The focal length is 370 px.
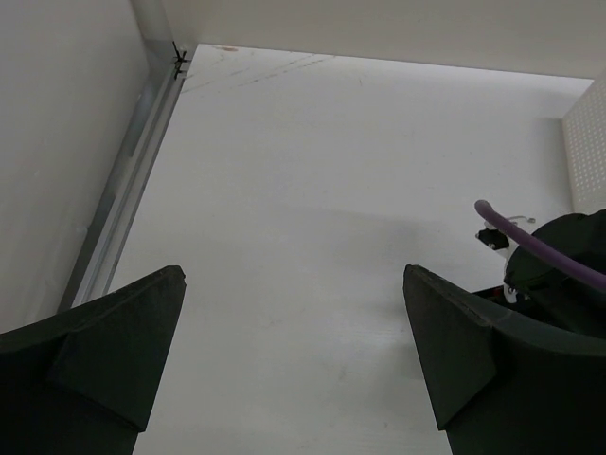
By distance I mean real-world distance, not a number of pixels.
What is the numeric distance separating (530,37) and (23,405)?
0.76 m

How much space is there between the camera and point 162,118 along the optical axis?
57.8 cm

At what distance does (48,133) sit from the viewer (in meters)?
0.43

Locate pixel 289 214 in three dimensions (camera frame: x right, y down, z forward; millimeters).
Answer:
(-22, -24, 497)

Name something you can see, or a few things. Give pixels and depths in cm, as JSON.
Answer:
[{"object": "metal rail", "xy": [122, 190], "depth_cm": 53.6}]

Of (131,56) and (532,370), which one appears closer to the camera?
(532,370)

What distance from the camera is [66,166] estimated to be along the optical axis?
0.47m

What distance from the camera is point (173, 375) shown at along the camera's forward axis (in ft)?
1.30

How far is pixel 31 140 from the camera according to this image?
0.41 meters

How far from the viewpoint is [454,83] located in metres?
0.63

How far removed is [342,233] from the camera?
486 mm

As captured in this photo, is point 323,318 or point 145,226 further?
point 145,226

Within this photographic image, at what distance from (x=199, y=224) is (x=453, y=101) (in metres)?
0.45

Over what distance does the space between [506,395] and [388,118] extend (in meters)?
0.56

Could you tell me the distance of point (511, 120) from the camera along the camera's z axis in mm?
593

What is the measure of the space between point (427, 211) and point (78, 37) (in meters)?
0.51

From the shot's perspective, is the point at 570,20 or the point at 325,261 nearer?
the point at 325,261

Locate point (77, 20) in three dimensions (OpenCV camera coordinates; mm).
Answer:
(-292, -271, 467)
